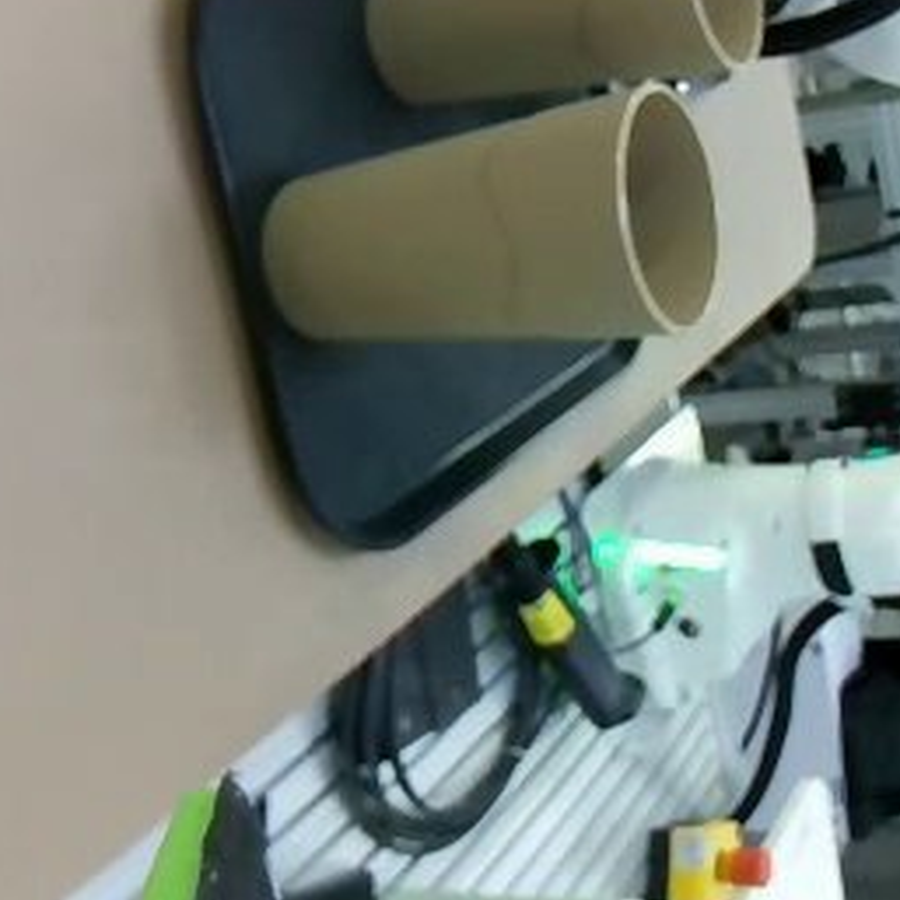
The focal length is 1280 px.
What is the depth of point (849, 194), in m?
2.554
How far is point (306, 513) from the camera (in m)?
0.494
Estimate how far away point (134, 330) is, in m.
0.423
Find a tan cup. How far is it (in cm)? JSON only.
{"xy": [555, 225], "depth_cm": 40.6}
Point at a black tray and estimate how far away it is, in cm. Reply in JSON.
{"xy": [383, 428], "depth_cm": 53.9}
